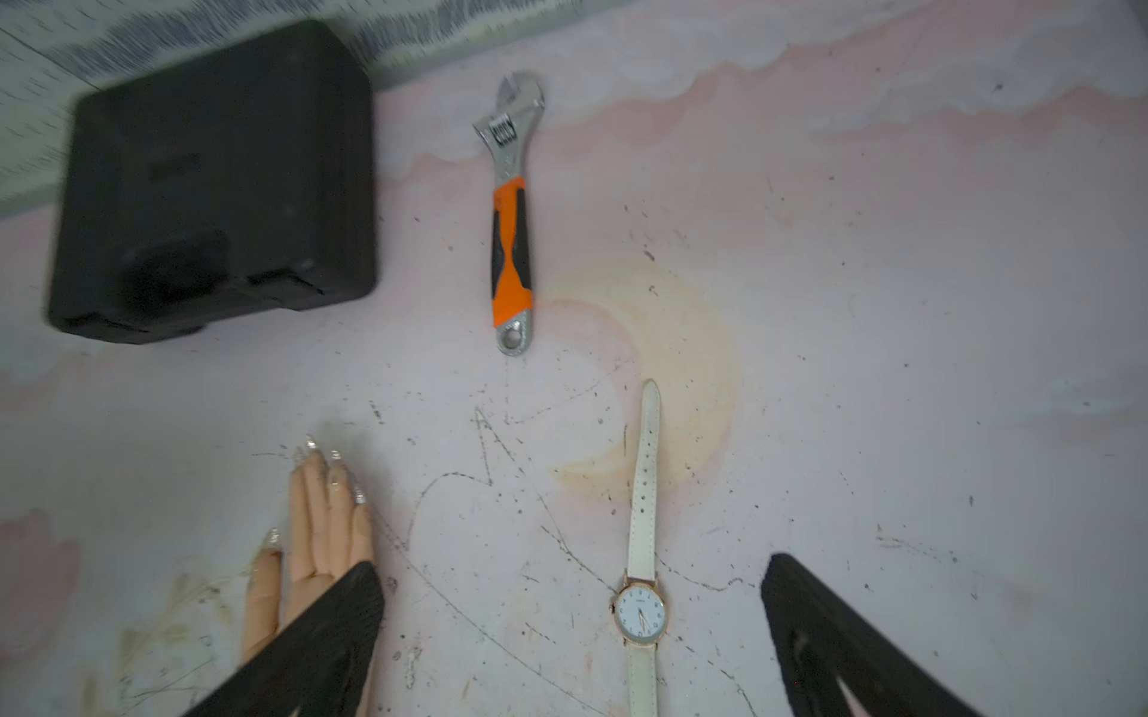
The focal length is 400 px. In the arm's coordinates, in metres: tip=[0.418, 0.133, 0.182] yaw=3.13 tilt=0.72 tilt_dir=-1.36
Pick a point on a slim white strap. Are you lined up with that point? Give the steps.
Slim white strap: at (643, 501)
Going straight down, the gripper lands at: (619, 501)
Error right in the picture ~ 0.015 m
Error up in the picture ~ 0.001 m
Picture right, in the arm's axes = (cos(yaw), sin(yaw)) = (cos(3.13), sin(3.13)) = (-1.000, 0.012)
Picture up, in the arm's axes = (-sin(yaw), cos(yaw)) = (-0.012, -1.000)
Move = error right * picture right + error up * picture up = 0.015 * (-1.000, 0.012) + 0.001 * (-0.012, -1.000) = (-0.015, -0.001) m
New position = tip + move = (0.418, 0.133) + (-0.015, -0.001) = (0.403, 0.132) m
Length of the move = sqrt((-0.015)**2 + (-0.001)**2) = 0.015 m
Lined up (within 0.02 m)? 0.015 < 0.02, so yes
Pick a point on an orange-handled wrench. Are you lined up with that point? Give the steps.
Orange-handled wrench: at (504, 128)
Going straight down, the gripper lands at: (619, 501)
Error right in the picture ~ -0.080 m
Error up in the picture ~ 0.249 m
Picture right, in the arm's axes = (cos(yaw), sin(yaw)) = (cos(3.13), sin(3.13)) = (-1.000, 0.012)
Picture up, in the arm's axes = (-sin(yaw), cos(yaw)) = (-0.012, -1.000)
Move = error right * picture right + error up * picture up = -0.080 * (-1.000, 0.012) + 0.249 * (-0.012, -1.000) = (0.077, -0.250) m
New position = tip + move = (0.418, 0.133) + (0.077, -0.250) = (0.495, -0.117) m
Length of the move = sqrt(0.077**2 + (-0.250)**2) = 0.262 m
Lined up (within 0.02 m)? 0.262 >= 0.02, so no
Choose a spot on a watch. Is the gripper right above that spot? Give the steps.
Watch: at (640, 606)
Going straight down, the gripper lands at: (619, 501)
Error right in the picture ~ 0.011 m
Error up in the picture ~ -0.055 m
Picture right, in the arm's axes = (cos(yaw), sin(yaw)) = (cos(3.13), sin(3.13)) = (-1.000, 0.012)
Picture up, in the arm's axes = (-sin(yaw), cos(yaw)) = (-0.012, -1.000)
Move = error right * picture right + error up * picture up = 0.011 * (-1.000, 0.012) + (-0.055) * (-0.012, -1.000) = (-0.010, 0.055) m
New position = tip + move = (0.418, 0.133) + (-0.010, 0.055) = (0.408, 0.188) m
Length of the move = sqrt((-0.010)**2 + 0.055**2) = 0.056 m
Lined up (within 0.02 m)? 0.056 >= 0.02, so no
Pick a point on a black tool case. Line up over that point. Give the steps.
Black tool case: at (217, 215)
Going straight down, the gripper lands at: (619, 501)
Error right in the picture ~ -0.263 m
Error up in the picture ~ 0.172 m
Picture right, in the arm's axes = (cos(yaw), sin(yaw)) = (cos(3.13), sin(3.13)) = (-1.000, 0.012)
Picture up, in the arm's axes = (-sin(yaw), cos(yaw)) = (-0.012, -1.000)
Move = error right * picture right + error up * picture up = -0.263 * (-1.000, 0.012) + 0.172 * (-0.012, -1.000) = (0.261, -0.175) m
New position = tip + move = (0.418, 0.133) + (0.261, -0.175) = (0.679, -0.042) m
Length of the move = sqrt(0.261**2 + (-0.175)**2) = 0.314 m
Lined up already (within 0.02 m)? 0.314 >= 0.02, so no
